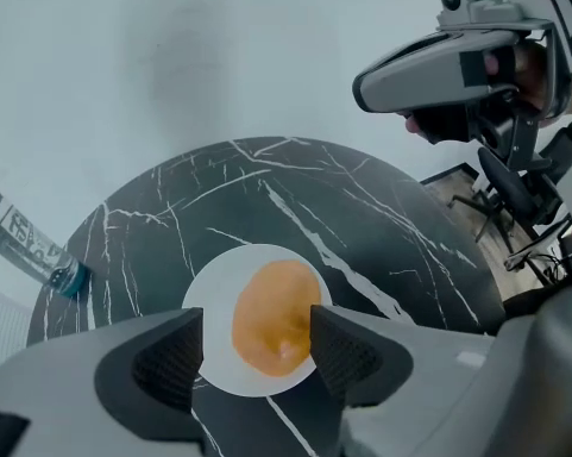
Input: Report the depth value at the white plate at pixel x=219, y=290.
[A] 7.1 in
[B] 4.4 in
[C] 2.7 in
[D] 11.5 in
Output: [A] 7.1 in
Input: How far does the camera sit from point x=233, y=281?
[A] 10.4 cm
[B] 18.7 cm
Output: [B] 18.7 cm
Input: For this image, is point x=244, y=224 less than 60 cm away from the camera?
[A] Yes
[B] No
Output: [A] Yes
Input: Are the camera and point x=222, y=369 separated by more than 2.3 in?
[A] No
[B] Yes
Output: [B] Yes
